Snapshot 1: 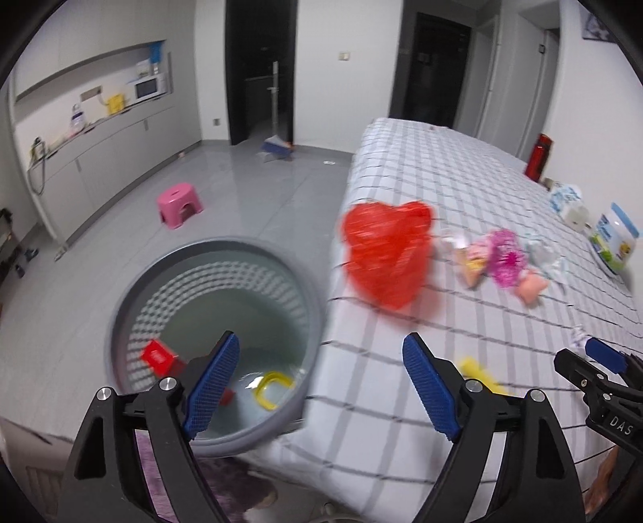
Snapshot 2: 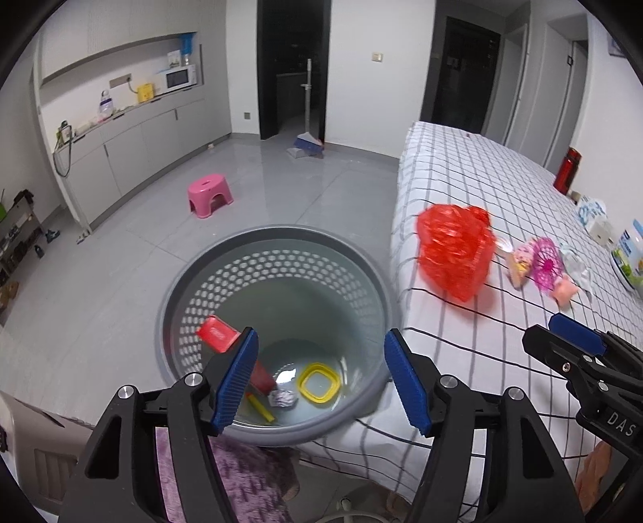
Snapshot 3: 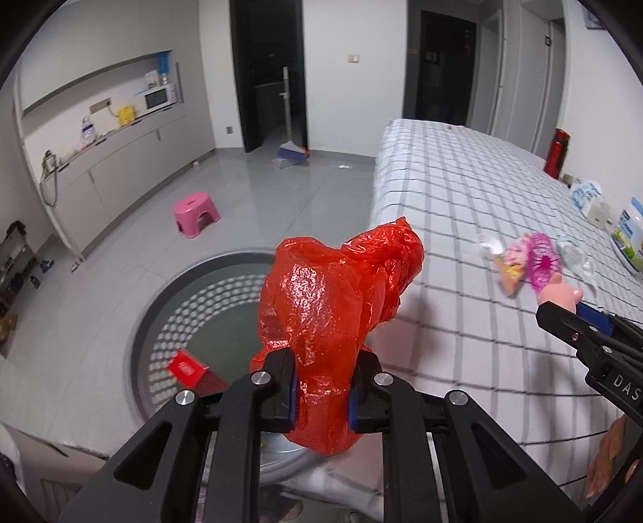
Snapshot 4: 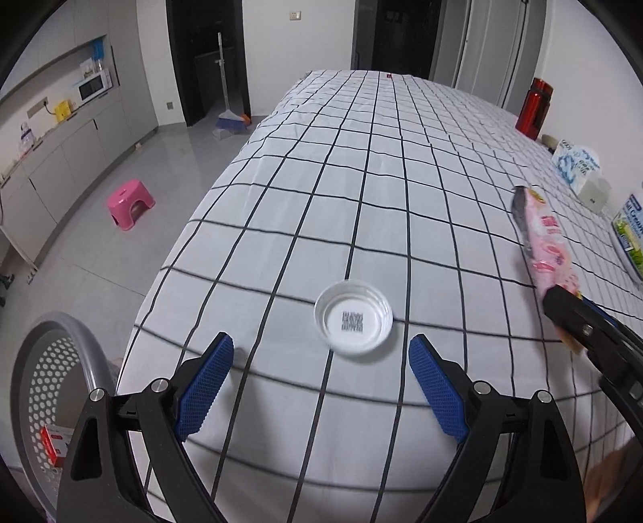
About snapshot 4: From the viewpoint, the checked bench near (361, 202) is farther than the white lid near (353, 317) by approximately 0.06 m.
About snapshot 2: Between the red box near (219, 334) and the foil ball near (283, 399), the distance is 0.21 m.
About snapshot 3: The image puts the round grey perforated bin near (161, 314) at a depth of 0.26 m.
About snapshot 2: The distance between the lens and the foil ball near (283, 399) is 0.40 m.
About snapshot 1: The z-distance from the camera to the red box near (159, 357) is 0.24 m.
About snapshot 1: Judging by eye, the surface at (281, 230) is 1.47 m from the camera.
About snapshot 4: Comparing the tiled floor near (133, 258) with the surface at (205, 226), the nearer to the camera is the surface at (205, 226).
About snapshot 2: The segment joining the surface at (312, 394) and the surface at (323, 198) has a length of 1.49 m.
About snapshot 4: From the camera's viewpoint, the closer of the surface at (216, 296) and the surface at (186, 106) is the surface at (216, 296).
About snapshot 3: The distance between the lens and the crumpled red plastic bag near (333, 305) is 0.09 m.
